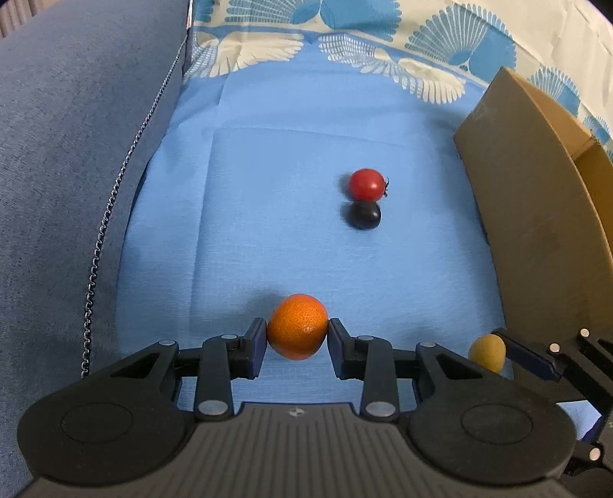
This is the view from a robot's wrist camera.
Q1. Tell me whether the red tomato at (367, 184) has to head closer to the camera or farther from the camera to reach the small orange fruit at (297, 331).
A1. closer

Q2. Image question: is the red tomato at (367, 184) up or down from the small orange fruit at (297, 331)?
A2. up

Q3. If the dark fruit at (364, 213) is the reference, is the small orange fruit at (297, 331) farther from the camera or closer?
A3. closer

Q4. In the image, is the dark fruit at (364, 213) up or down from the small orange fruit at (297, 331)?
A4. up

